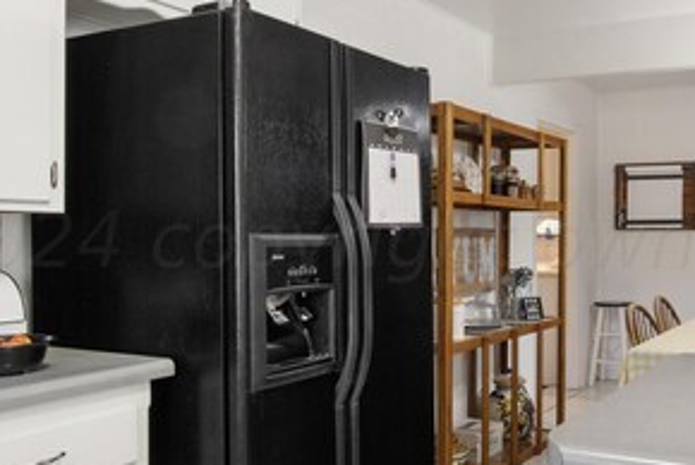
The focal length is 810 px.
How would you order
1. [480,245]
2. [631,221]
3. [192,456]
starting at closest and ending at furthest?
[192,456]
[480,245]
[631,221]

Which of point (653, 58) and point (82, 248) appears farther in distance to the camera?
point (653, 58)

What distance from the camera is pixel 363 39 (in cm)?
374

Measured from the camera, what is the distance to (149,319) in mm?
2146

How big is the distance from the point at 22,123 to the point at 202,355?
73cm

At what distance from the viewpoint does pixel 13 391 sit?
172 centimetres

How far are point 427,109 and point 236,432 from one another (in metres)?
1.29

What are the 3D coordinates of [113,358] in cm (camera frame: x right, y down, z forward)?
(-57, 31, 211)

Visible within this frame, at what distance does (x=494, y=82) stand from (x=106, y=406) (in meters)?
3.65

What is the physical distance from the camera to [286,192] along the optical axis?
2.13 m

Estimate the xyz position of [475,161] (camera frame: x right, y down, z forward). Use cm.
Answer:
(65, -36, 402)

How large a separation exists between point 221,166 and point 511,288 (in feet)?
9.40

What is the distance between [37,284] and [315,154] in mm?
891

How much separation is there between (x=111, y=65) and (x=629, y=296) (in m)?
5.37

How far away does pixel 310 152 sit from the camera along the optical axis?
87.3 inches

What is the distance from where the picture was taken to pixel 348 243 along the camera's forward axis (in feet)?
7.55

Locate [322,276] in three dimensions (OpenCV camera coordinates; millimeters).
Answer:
(-61, 122, 2237)

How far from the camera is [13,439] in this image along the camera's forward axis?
5.71 ft

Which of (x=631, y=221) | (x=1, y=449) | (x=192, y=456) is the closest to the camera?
(x=1, y=449)

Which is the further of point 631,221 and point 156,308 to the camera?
point 631,221

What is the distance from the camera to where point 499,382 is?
4259 millimetres

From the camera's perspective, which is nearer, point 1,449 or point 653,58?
point 1,449

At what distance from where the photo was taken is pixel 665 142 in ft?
21.1
